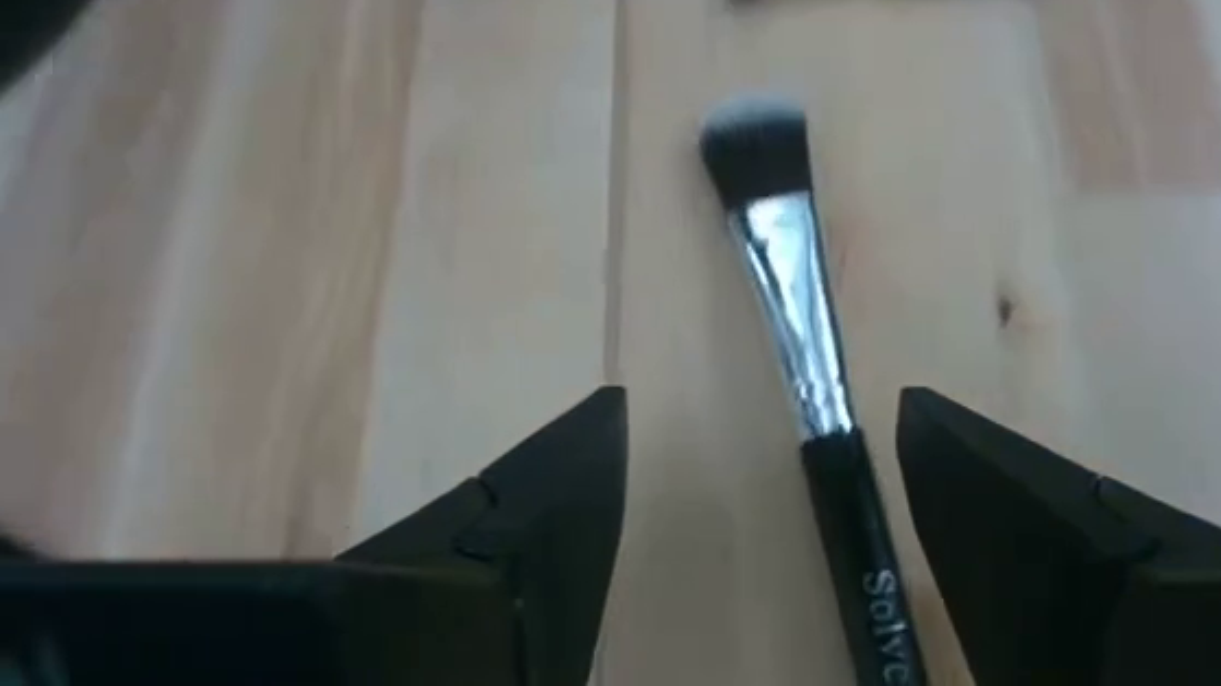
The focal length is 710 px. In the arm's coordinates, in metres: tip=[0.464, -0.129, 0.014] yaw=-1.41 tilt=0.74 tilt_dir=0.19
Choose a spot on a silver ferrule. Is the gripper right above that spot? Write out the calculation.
Silver ferrule: at (791, 315)
Spot straight below the gripper: (764, 448)
Gap right in the picture ≈ 0.006 m
Gap up in the picture ≈ 0.024 m
Picture right, in the arm's axes = (cos(yaw), sin(yaw)) = (cos(-1.41), sin(-1.41)) = (0.160, -0.987)
Picture up, in the arm's axes = (-sin(yaw), cos(yaw)) = (0.987, 0.160)
Move = gap right * picture right + gap up * picture up = 0.006 * (0.160, -0.987) + 0.024 * (0.987, 0.160) = (0.025, -0.002) m
Target = tip + move = (0.464, -0.129) + (0.025, -0.002) = (0.489, -0.131) m
Length of the move = sqrt(0.025^2 + (-0.002)^2) = 0.025 m
Lined up (within 0.02 m)? 0.025 >= 0.02, so no
